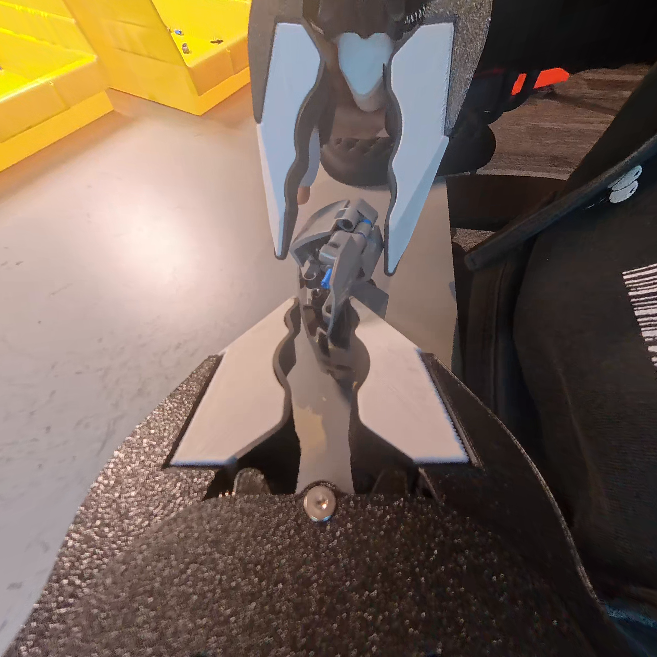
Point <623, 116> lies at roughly 0.134 m from the camera.
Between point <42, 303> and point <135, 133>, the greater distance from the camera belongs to point <135, 133>.
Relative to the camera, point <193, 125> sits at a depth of 0.331 m.
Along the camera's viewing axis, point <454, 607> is 0.040 m out.
